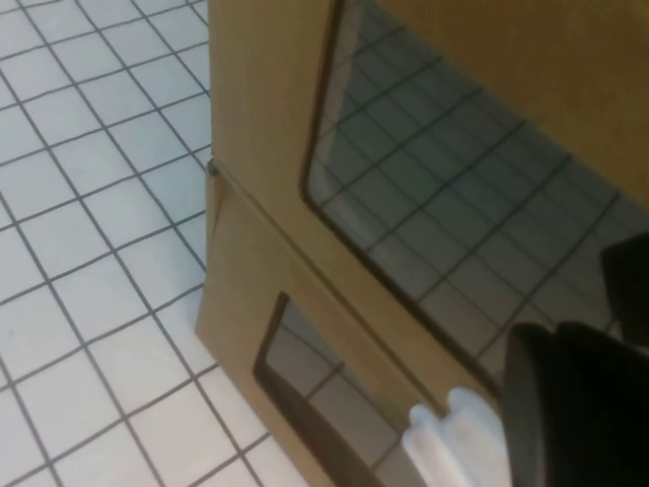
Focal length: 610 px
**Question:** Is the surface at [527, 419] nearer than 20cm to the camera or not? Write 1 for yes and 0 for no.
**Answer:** 1

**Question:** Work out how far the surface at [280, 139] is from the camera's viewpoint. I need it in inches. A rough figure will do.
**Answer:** 7in

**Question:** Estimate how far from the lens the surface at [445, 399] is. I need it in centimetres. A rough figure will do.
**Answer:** 18cm

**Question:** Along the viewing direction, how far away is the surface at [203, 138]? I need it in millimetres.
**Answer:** 445mm

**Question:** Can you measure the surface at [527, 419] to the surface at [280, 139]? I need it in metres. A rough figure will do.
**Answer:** 0.12m

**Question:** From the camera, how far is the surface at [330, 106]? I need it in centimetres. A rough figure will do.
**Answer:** 17cm

